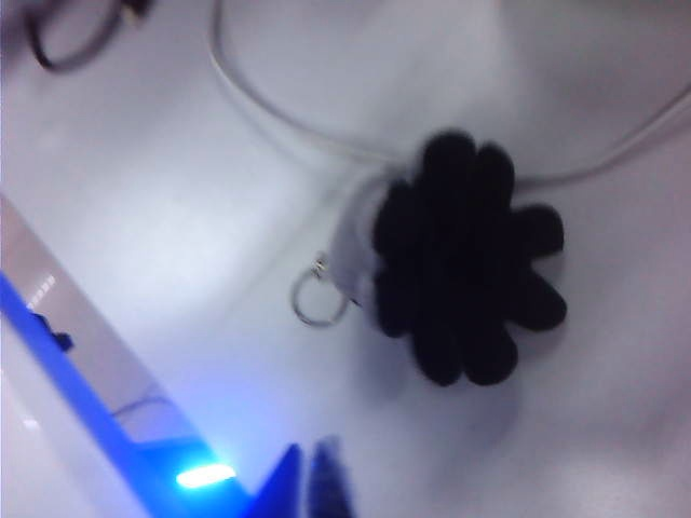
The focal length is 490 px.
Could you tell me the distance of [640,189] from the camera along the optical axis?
0.18m

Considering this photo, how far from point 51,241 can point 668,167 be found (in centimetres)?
29.0

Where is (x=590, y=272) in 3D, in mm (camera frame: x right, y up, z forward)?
(87, -5, 180)

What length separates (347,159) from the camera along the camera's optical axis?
0.719 ft

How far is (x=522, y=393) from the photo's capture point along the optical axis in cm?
17.9

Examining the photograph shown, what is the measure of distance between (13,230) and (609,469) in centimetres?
31.0

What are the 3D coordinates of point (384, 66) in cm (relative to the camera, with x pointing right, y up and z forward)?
(1.5, 8.7, 22.3)

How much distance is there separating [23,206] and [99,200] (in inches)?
2.16

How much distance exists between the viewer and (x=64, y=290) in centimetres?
25.6

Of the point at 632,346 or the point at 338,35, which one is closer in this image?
the point at 632,346

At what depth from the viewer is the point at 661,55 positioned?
18.6 cm

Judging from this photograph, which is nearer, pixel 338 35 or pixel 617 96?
pixel 617 96

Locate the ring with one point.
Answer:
(319, 303)

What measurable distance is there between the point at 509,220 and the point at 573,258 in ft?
0.10

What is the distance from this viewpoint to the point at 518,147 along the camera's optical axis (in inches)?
7.74

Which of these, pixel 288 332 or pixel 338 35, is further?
pixel 338 35

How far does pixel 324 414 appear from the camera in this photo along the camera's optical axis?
0.20 m

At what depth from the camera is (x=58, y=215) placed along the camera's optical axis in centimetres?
26.7
